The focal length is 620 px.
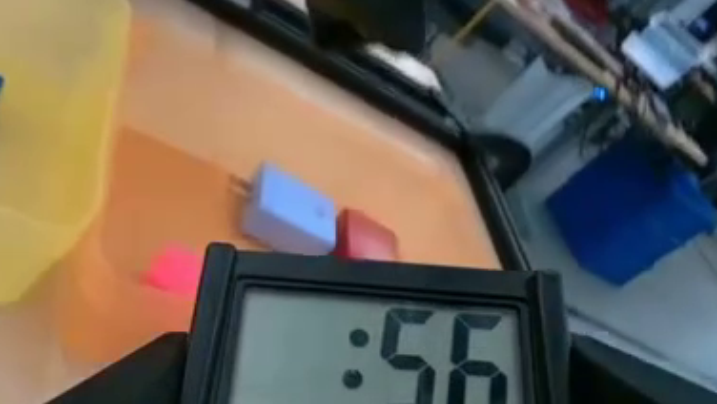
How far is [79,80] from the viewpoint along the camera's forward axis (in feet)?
1.150

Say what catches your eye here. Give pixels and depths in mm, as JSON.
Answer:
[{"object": "black digital timer", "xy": [372, 363], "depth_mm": 93}]

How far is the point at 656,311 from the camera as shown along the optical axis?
3.479 m

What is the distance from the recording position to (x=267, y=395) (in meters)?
0.089

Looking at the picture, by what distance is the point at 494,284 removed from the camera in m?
0.099

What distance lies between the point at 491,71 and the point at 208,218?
147.24 inches

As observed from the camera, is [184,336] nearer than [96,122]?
Yes

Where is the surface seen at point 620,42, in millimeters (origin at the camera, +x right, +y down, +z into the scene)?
(1044, -632, 2629)

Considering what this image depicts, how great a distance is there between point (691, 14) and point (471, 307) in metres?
5.881

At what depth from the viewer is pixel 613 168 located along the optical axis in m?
3.202

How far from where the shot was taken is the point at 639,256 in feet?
10.503

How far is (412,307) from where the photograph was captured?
0.098 m

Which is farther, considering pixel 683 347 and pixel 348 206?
pixel 683 347

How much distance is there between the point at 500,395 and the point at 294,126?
32.7cm

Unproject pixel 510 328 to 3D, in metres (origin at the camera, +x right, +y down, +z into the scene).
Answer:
(0.023, 0.020, 0.096)

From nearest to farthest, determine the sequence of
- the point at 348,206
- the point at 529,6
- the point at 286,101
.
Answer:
the point at 286,101 < the point at 348,206 < the point at 529,6

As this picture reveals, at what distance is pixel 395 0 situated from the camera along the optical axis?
217mm

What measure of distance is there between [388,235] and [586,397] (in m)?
0.332
